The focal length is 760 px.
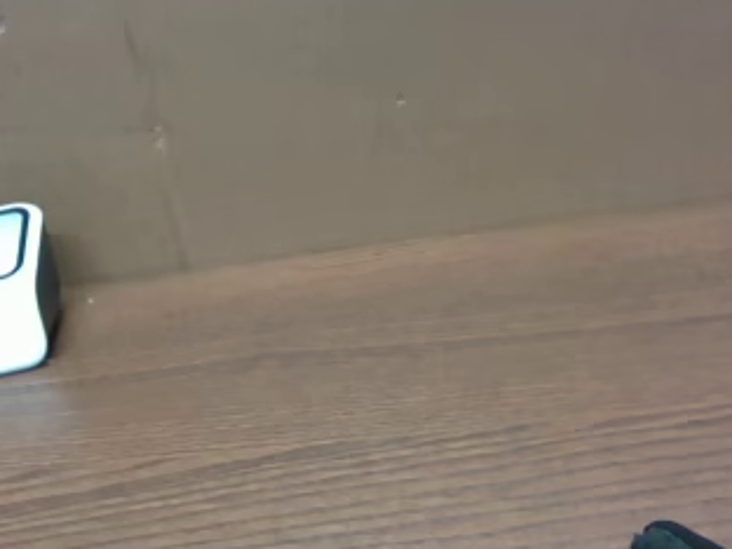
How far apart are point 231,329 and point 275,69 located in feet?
0.664

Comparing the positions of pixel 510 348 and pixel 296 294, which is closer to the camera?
pixel 510 348

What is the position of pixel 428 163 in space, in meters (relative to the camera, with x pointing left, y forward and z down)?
(-0.047, 0.614, -0.088)

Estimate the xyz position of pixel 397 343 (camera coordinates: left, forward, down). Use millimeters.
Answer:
(-19, 496, 44)

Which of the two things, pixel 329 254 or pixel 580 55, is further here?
pixel 329 254

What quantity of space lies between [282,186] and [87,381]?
8.81 inches

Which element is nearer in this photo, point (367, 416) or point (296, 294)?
point (367, 416)

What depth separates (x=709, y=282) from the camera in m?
0.519

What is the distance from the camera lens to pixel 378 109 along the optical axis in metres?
0.594

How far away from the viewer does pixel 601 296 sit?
20.43 inches

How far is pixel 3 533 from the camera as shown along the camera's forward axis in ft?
1.210

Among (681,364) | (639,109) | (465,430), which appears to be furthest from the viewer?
(639,109)

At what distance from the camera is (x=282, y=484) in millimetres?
384

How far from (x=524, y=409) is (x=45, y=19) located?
0.444 m

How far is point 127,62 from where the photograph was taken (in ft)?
1.875

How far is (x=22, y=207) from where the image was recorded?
56.6 centimetres

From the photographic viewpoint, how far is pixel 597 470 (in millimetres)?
372

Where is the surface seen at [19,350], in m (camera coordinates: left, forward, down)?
(0.244, 0.510, 0.054)

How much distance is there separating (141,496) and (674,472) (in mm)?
258

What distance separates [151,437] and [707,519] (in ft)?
0.928

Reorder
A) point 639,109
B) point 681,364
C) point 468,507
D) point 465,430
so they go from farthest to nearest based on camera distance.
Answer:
point 639,109, point 681,364, point 465,430, point 468,507

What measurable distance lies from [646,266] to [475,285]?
0.378 ft

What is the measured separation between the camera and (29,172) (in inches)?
23.91
